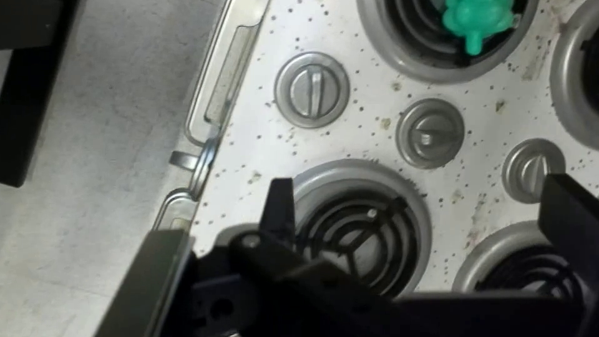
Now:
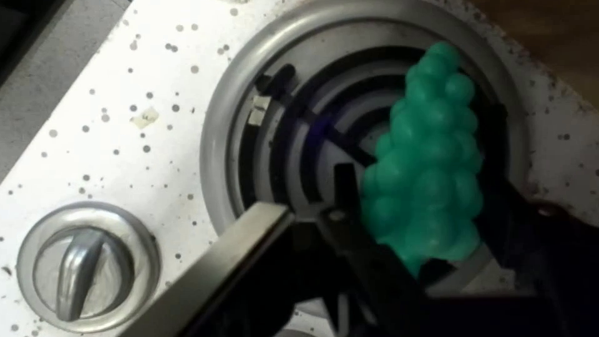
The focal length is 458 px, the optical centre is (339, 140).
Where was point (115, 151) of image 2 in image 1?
[310, 19]
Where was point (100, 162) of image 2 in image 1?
[303, 28]
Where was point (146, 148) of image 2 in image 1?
[326, 13]
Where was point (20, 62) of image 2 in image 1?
[66, 46]
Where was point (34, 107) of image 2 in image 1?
[92, 81]
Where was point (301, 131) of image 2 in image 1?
out of view
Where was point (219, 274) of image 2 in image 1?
on the gripper
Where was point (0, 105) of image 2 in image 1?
[63, 88]
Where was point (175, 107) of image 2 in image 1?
out of view
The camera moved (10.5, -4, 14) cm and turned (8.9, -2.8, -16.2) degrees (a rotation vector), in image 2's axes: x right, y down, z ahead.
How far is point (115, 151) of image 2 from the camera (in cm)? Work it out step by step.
Same point in image 1: (310, 19)
Lens distortion: small
Without the rotation = (310, 19) rotated by (-8.9, 2.8, 16.2) degrees = (357, 92)
Disparity in x = 357 - 115 = 242 px
Pixels from centre = 357 - 339 = 18 px
Depth = (focal length × move right - pixels from centre × move ahead) / disparity = (458 × 10.5 - 18 × 14) / 242 = (4809 - 252) / 242 = 4557 / 242 = 18.8 cm
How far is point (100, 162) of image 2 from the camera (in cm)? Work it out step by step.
Same point in image 1: (303, 28)
Lens distortion: small
Without the rotation = (303, 28) rotated by (-8.9, 2.8, 16.2) degrees = (348, 98)
Disparity in x = 348 - 100 = 248 px
Pixels from centre = 348 - 339 = 9 px
Depth = (focal length × move right - pixels from centre × move ahead) / disparity = (458 × 10.5 - 9 × 14) / 248 = (4809 - 126) / 248 = 4683 / 248 = 18.9 cm
